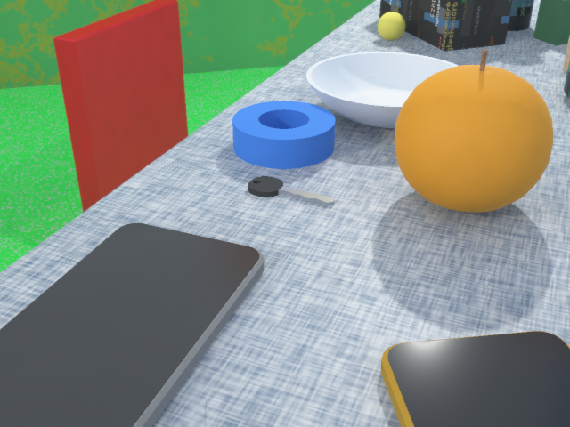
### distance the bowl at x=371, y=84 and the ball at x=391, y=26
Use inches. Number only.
5.7

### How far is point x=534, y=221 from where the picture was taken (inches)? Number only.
13.5

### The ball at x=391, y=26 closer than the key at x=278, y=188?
Nope.

